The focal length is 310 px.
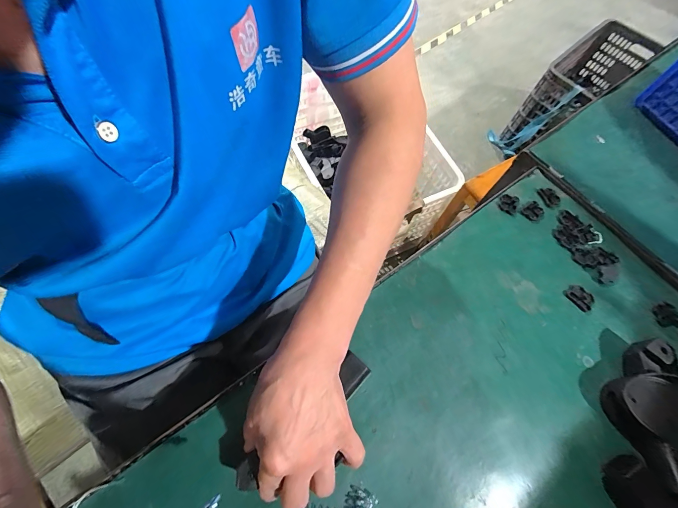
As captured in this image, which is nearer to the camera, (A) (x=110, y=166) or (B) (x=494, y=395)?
(A) (x=110, y=166)

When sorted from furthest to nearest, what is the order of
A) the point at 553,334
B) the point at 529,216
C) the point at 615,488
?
1. the point at 529,216
2. the point at 553,334
3. the point at 615,488

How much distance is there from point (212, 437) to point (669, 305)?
1.819ft

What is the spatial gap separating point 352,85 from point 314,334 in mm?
194

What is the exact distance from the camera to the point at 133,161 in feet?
0.58

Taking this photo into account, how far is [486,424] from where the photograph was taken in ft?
1.06

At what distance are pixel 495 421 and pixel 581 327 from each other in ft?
0.54

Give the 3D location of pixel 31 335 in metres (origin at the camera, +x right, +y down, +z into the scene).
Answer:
(-0.317, 0.084, 0.318)

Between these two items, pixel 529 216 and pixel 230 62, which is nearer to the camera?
pixel 230 62

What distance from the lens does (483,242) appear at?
1.349 feet

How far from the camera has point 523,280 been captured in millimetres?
394

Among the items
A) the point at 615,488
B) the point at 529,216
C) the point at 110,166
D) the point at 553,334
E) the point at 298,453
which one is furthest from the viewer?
the point at 529,216

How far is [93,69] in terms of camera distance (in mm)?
142

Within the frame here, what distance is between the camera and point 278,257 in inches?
15.76

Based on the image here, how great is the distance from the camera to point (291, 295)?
41.5 cm

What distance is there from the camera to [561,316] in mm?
379

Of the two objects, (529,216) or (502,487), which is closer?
(502,487)

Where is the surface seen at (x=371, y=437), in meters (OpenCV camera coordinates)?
(0.032, 0.183, 0.308)

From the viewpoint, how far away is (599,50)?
1.47 meters

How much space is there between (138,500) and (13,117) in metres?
0.31

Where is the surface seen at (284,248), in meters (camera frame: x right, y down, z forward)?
(-0.072, -0.007, 0.405)

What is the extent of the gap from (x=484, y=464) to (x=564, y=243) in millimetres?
296

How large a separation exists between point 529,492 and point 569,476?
0.147 feet
